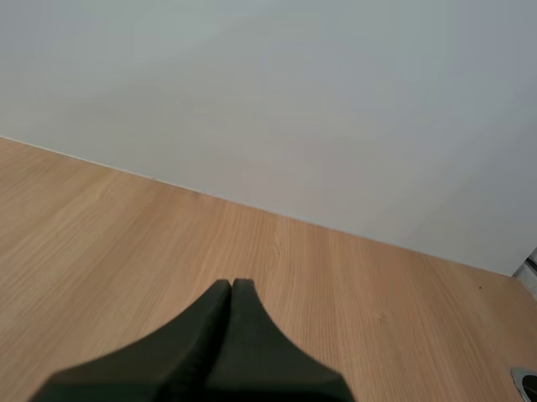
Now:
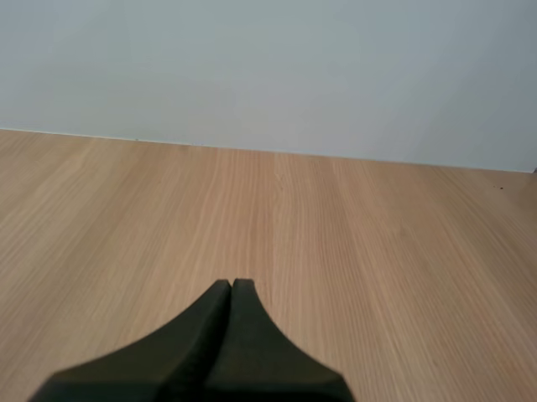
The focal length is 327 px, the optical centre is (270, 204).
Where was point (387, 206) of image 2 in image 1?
[372, 289]
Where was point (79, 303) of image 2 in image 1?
[77, 341]
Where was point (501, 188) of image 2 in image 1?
[480, 288]
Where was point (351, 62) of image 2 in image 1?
[362, 152]
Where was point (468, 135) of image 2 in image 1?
[457, 232]
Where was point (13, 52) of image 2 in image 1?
[65, 86]
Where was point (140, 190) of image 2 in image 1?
[149, 232]
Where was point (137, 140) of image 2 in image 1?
[154, 179]
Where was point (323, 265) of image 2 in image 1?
[305, 340]
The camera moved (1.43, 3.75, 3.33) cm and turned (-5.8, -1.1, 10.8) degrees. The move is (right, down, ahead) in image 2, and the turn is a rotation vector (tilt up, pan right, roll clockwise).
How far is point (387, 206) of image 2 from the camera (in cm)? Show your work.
Match in image 1: (372, 289)
Lens distortion: small
With the camera's turn undone = (372, 289) rotated by (5.8, 1.1, -10.8) degrees = (388, 234)
Shift in y = 234 - 206 = 28 px
Pixels from centre = 234 - 204 = 30 px
Depth = (focal length × move down - pixels from centre × move ahead) / shift = (327 × 3.75 - 30 × 3.33) / 28 = (1226.25 - 99.9) / 28 = 1126.35 / 28 = 40.2 cm
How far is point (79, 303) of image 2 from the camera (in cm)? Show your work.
Match in image 1: (77, 341)
Lens distortion: small
With the camera's turn undone = (77, 341) rotated by (5.8, 1.1, -10.8) degrees = (117, 334)
Shift in x = 117 - 79 = 38 px
Pixels from centre = 117 - 270 = -153 px
Depth = (focal length × move right - pixels from centre × move ahead) / shift = (327 × 1.43 - (-153) × 3.33) / 38 = (467.61 - (-509.49)) / 38 = 977.1 / 38 = 25.7 cm
